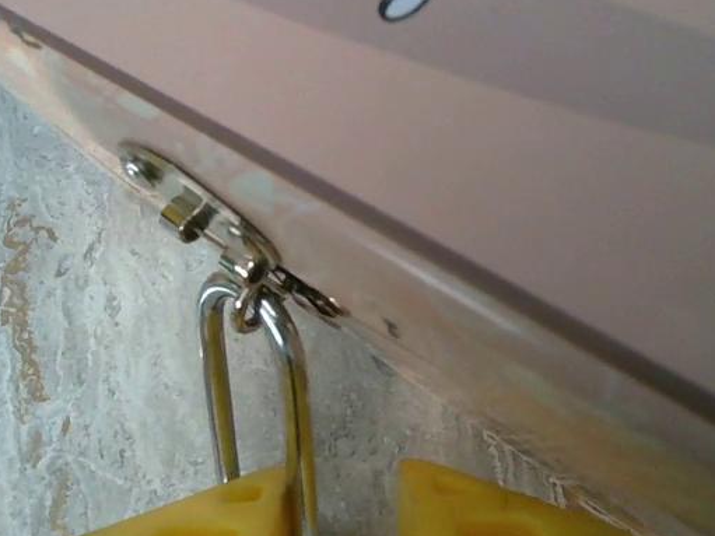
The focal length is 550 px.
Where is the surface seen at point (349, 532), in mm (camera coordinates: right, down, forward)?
(-2, 54, 110)

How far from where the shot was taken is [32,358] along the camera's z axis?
0.147 m

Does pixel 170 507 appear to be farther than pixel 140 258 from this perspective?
No

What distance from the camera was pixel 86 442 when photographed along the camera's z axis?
0.133 metres

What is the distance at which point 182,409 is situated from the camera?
13.0 cm

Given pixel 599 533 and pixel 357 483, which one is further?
pixel 357 483

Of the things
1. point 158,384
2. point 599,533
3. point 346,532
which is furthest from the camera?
point 158,384

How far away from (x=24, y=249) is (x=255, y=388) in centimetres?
9.2

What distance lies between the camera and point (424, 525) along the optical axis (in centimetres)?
6.8

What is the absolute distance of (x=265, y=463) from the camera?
12.0cm

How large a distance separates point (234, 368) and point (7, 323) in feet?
0.247

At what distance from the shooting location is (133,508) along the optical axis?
123 mm

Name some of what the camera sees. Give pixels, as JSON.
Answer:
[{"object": "padlock", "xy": [218, 381]}, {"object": "pink box clasp", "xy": [195, 206]}]

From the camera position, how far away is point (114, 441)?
0.430ft

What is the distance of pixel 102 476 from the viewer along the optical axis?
0.128 metres

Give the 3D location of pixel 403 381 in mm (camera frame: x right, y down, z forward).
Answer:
(10, 25, 120)
